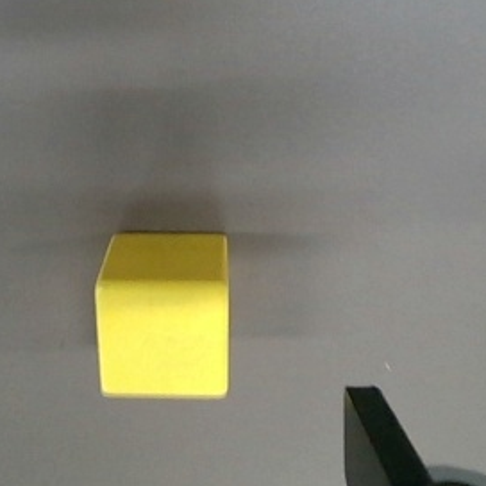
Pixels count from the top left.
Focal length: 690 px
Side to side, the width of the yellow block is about 5 centimetres.
